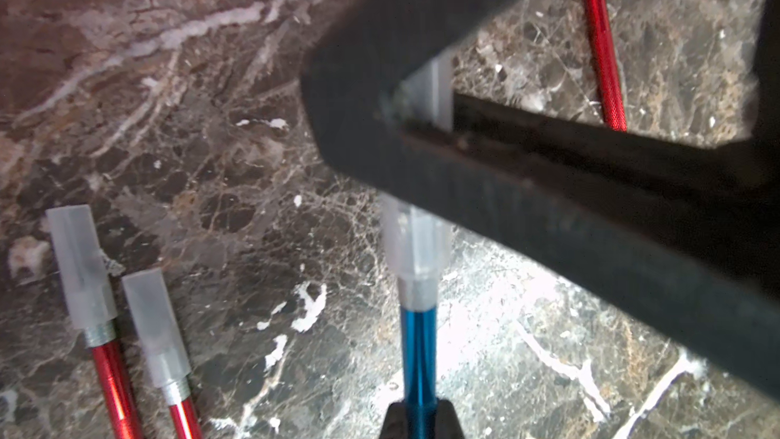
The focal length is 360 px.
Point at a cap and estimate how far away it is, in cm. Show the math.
Position in the image: (73, 229)
Opposite edges: (66, 206), (96, 325)
Size in pixels = sqrt((96 - 66)^2 + (325 - 206)^2) = 123 px
Physical size: about 4.0 cm
Distance from the camera = focal length * physical size / size in pixels = 360 * 4.0 / 123 = 11.7 cm
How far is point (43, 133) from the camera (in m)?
0.126
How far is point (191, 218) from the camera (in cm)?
13.7
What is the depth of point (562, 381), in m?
0.172
